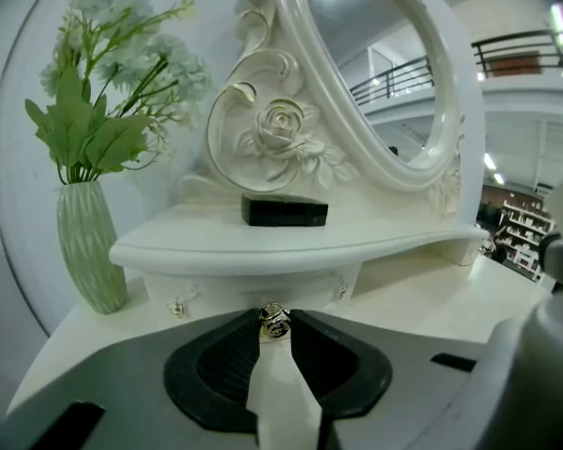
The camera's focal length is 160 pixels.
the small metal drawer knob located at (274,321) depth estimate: 9.6 cm.
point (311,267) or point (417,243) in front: Point (311,267).
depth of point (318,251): 8.7 cm.
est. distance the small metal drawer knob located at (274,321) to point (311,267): 4.7 cm.
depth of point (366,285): 20.8 cm.
